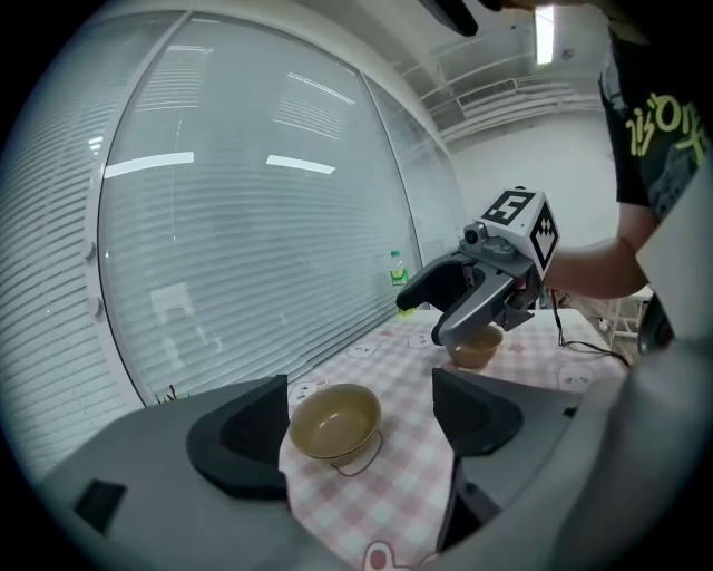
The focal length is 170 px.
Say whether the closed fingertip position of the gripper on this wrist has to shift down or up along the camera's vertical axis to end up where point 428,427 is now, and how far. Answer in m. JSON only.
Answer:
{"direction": "down", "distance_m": 0.133}

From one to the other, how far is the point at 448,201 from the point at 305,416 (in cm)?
199.0

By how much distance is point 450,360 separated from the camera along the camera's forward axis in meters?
0.299

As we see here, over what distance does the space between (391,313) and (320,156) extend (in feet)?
2.069

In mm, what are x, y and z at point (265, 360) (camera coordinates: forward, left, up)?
(334, 212, -168)

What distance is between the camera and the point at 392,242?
72.0 centimetres

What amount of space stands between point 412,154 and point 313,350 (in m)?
1.353

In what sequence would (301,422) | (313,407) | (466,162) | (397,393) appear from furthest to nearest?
(466,162), (397,393), (313,407), (301,422)

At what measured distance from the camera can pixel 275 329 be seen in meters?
0.359

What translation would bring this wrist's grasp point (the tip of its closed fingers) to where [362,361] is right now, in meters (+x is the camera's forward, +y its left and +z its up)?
(0.271, 0.000, -0.126)

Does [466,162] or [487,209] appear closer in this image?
[487,209]

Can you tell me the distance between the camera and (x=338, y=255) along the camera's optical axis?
50.5cm

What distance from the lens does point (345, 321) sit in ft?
1.689

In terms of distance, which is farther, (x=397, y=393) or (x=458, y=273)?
(x=397, y=393)

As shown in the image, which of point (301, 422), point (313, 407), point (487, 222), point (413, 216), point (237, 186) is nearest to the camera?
point (487, 222)

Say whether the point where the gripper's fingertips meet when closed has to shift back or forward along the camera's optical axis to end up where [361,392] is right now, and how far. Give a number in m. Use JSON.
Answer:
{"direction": "forward", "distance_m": 0.111}

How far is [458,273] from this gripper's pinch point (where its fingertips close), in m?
0.170

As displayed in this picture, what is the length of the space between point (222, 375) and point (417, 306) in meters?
0.392

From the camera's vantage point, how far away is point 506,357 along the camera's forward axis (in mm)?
247

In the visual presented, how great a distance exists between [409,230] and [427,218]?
304mm

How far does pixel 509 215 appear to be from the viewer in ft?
0.444

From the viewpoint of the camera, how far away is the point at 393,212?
0.741 metres

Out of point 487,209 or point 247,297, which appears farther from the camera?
point 247,297

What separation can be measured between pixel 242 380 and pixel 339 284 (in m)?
0.353

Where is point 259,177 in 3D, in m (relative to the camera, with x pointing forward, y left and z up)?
(0.335, 0.247, 0.269)

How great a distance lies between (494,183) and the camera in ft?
6.493

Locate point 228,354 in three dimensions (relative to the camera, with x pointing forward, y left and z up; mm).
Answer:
(280, 267, -138)
